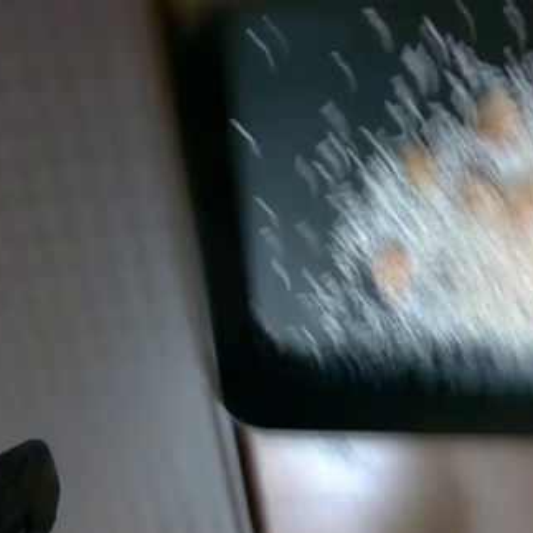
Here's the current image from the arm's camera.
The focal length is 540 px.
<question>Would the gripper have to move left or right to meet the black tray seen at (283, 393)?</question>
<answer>left</answer>
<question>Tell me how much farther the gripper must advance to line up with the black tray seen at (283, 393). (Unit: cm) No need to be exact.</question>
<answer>15</answer>
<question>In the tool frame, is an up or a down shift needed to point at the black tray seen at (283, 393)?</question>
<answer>down</answer>
